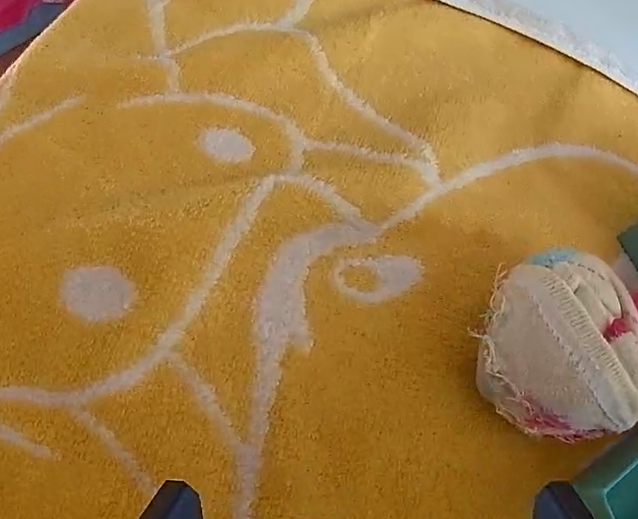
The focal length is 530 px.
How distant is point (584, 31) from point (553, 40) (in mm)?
53

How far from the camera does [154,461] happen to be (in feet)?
0.469

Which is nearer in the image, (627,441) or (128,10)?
(627,441)

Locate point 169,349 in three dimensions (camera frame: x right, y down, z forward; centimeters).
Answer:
(-4.6, 2.7, 15.8)

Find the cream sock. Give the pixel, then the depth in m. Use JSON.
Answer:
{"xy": [566, 352], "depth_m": 0.138}

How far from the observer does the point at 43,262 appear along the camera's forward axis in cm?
15.9

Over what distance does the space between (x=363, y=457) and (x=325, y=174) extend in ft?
0.333

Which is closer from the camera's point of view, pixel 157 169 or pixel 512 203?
pixel 157 169

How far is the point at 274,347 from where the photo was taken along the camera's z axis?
0.166m

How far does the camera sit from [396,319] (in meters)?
0.179

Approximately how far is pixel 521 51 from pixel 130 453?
0.864ft

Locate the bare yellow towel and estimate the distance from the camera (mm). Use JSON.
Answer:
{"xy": [186, 344], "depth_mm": 159}

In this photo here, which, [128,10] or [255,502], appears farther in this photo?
[128,10]

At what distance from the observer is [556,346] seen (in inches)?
5.52

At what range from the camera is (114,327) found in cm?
15.6

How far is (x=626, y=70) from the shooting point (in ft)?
0.911

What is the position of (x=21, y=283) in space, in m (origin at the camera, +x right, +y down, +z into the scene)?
(-0.098, 0.004, 0.155)

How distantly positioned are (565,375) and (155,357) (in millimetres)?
123

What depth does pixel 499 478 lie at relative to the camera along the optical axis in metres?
0.162
